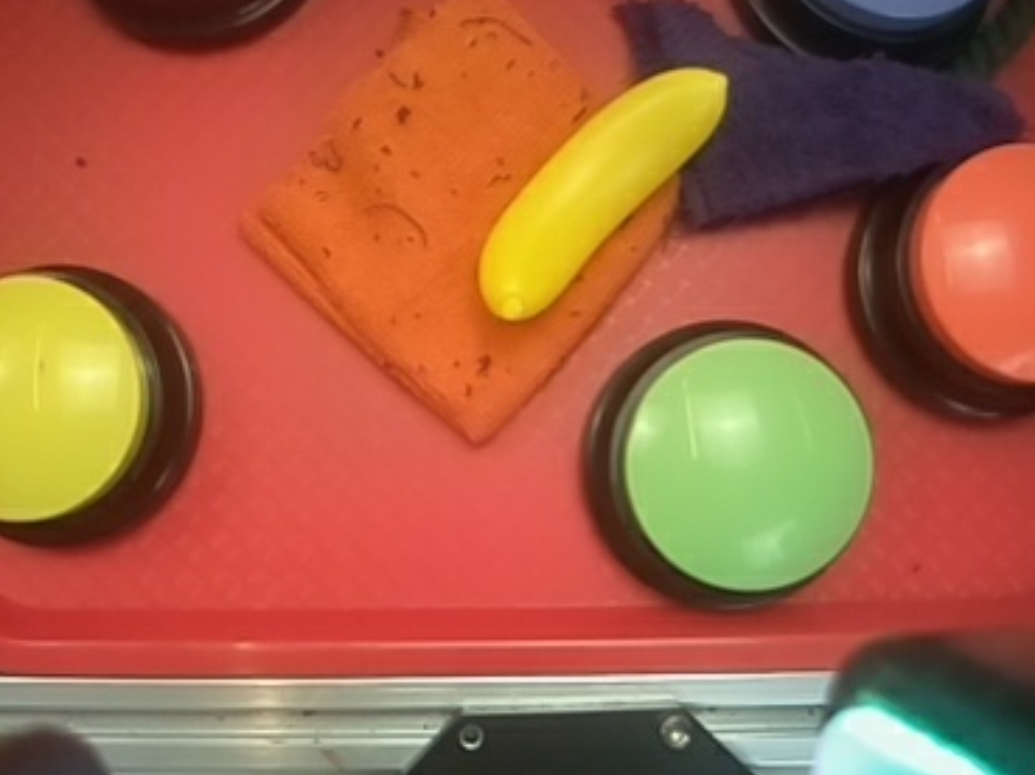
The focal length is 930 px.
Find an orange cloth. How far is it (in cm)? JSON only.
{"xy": [410, 234], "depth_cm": 27.0}
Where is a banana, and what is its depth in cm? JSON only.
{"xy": [598, 195], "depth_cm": 25.4}
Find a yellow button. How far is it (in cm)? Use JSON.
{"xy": [32, 400], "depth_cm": 25.0}
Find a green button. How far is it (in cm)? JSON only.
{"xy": [733, 459], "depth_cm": 25.3}
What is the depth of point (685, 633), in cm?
27.4
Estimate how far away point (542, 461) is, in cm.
28.4
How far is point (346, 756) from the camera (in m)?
0.277
